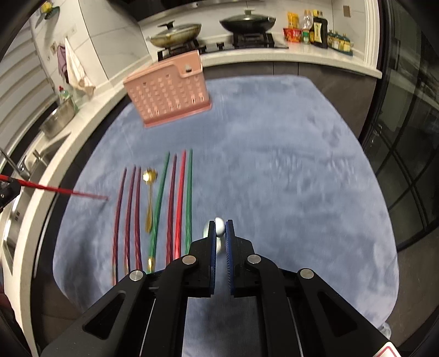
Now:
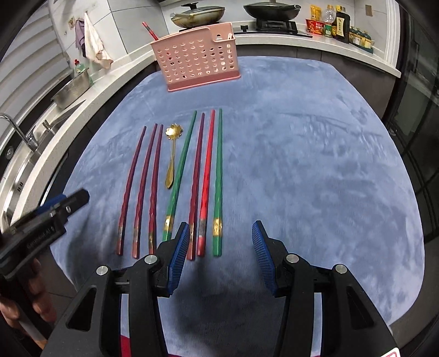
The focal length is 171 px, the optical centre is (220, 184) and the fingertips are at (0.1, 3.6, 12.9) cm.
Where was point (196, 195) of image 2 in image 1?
[170, 240]
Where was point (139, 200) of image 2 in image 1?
[126, 243]
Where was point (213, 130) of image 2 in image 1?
[184, 174]
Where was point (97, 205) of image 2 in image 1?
[92, 244]
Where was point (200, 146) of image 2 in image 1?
[172, 191]
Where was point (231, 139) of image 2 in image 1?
[199, 182]
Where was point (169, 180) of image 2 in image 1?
[149, 225]
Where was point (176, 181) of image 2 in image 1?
[154, 226]
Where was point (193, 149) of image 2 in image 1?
[167, 194]
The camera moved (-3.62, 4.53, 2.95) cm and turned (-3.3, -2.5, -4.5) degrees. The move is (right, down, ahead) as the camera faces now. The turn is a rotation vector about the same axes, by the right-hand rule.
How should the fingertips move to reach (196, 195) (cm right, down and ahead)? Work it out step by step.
In image 1: (170, 240)
Lens distortion: too large to triangulate
Depth by eye ~ 19.8 cm
Right of the camera = (x - centre x) * depth / focal length = (196 - 220) * 19.8 / 171 = -2.8 cm
Down from the camera = (y - centre y) * depth / focal length = (195 - 184) * 19.8 / 171 = 1.3 cm
Offset = (right, down, depth) - fingertips = (-2.8, 1.3, 19.8) - (0.1, 3.6, 12.9) = (-2.9, -2.3, 6.9) cm
Is that point where the fingertips would close? no
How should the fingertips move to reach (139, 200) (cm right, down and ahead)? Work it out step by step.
In image 1: (126, 243)
Lens distortion: too large to triangulate
Depth by eye ~ 20.8 cm
Right of the camera ~ -10.8 cm
Down from the camera ~ 2.2 cm
Offset = (right, down, depth) - fingertips = (-10.8, 2.2, 20.8) - (0.1, 3.6, 12.9) = (-10.9, -1.4, 7.9) cm
Is that point where the fingertips would close? no
